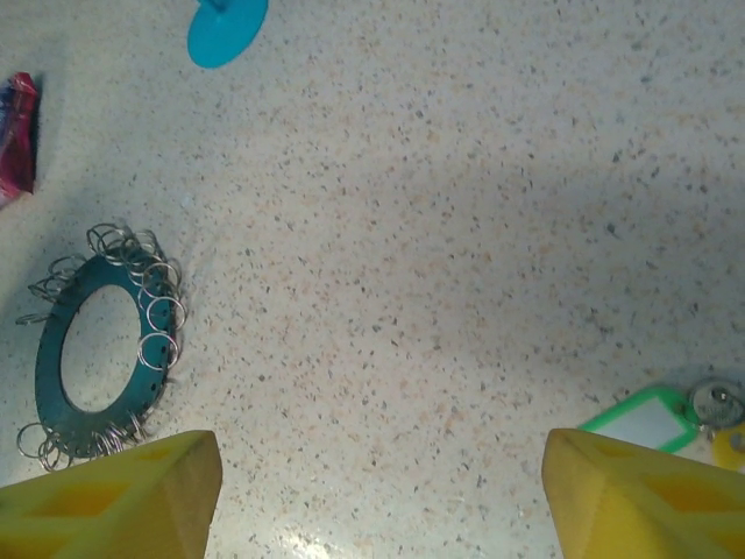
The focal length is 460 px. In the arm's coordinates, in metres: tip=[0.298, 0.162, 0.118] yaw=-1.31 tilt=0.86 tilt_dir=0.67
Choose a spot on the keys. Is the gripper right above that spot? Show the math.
Keys: at (669, 420)
Spot straight below the gripper: (491, 440)
Error right in the picture ≈ 0.064 m
Error up in the picture ≈ 0.006 m
Picture right, in the arm's axes = (cos(yaw), sin(yaw)) = (cos(-1.31), sin(-1.31)) = (0.258, -0.966)
Picture up, in the arm's axes = (-sin(yaw), cos(yaw)) = (0.966, 0.258)
Move = error right * picture right + error up * picture up = 0.064 * (0.258, -0.966) + 0.006 * (0.966, 0.258) = (0.022, -0.060) m
New position = tip + move = (0.298, 0.162) + (0.022, -0.060) = (0.320, 0.102) m
Distance to move = sqrt(0.022^2 + (-0.060)^2) = 0.064 m
Lined up (within 0.02 m)? 0.064 >= 0.02, so no
